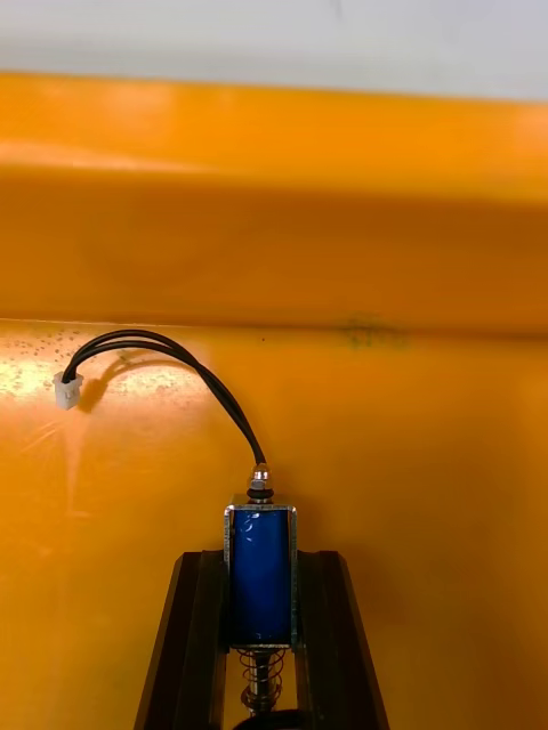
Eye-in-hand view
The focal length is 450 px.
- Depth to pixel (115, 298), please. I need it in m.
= 0.103
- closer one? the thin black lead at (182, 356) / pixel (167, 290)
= pixel (167, 290)
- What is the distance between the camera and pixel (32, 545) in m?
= 0.111
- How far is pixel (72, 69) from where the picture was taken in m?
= 0.136
